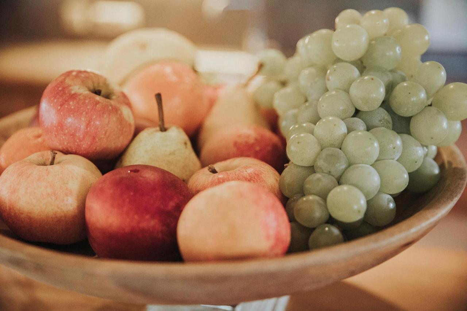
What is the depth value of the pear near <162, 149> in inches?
15.9
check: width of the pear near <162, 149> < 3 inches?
yes
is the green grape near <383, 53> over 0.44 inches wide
yes
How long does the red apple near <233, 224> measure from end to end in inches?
2.4
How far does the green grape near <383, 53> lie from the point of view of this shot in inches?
14.5
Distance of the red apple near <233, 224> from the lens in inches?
11.5
